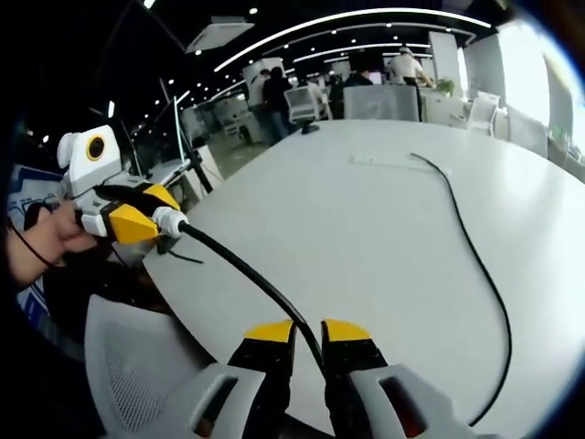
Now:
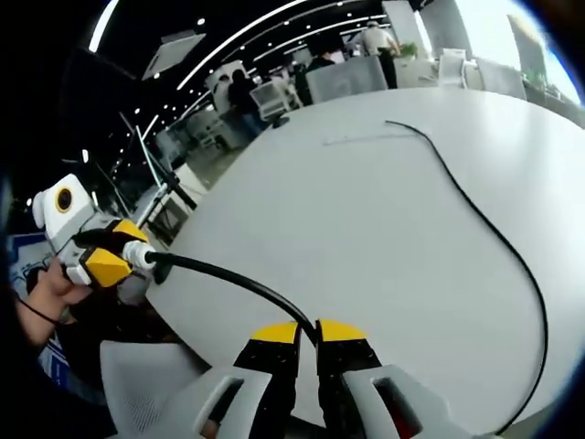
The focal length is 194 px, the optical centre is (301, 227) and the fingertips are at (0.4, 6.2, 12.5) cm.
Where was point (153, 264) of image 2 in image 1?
[181, 235]
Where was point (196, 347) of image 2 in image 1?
[189, 326]
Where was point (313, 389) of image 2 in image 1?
[314, 388]
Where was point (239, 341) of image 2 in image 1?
[231, 332]
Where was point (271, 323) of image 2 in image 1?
[266, 321]
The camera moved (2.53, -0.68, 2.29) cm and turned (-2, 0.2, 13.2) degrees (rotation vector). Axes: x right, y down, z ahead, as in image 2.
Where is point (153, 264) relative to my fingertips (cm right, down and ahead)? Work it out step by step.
Match in image 1: (181, 235)
Lens distortion: too large to triangulate
Estimated depth ~ 12.2 cm
Right of the camera ~ -12.1 cm
Down from the camera ~ 3.1 cm
Offset = (right, down, depth) - fingertips = (-12.1, 3.1, 12.2) - (0.4, 6.2, 12.5) = (-12.5, -3.1, -0.3) cm
Would the fingertips close on that exact spot? no
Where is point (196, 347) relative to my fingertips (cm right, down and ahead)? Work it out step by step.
Match in image 1: (189, 326)
Lens distortion: too large to triangulate
Estimated depth ~ 25.1 cm
Right of the camera ~ -18.2 cm
Down from the camera ~ 20.7 cm
Offset = (right, down, depth) - fingertips = (-18.2, 20.7, 25.1) - (0.4, 6.2, 12.5) = (-18.6, 14.5, 12.6) cm
Would the fingertips close on that exact spot? no
